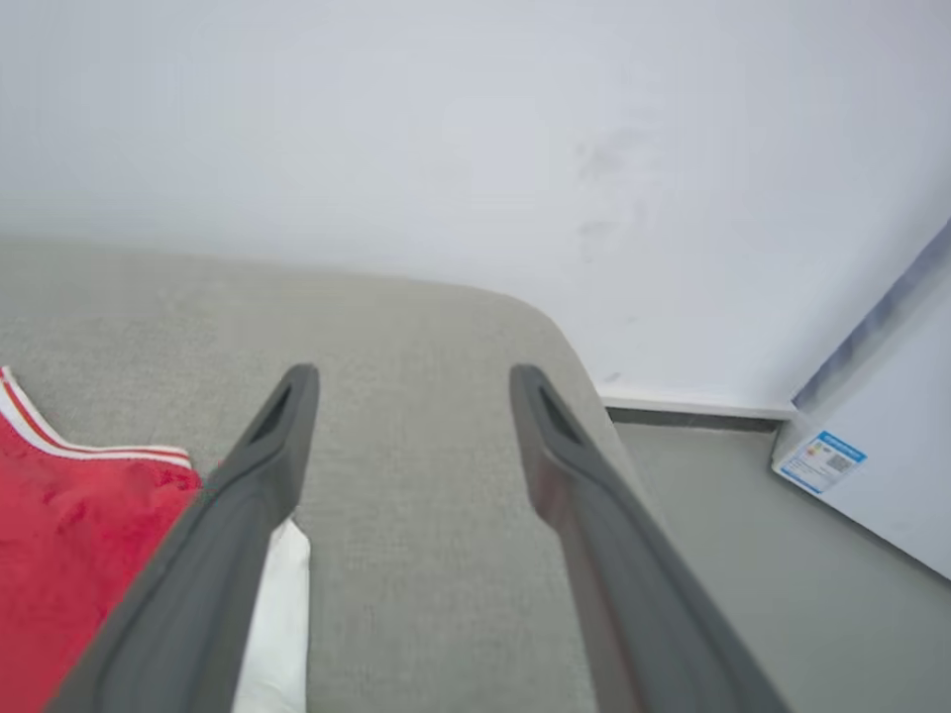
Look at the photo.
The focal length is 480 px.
[request] How much is the width of the label at <828, 458>? (Unit: centimeters) Number only.
[reply] 9.8
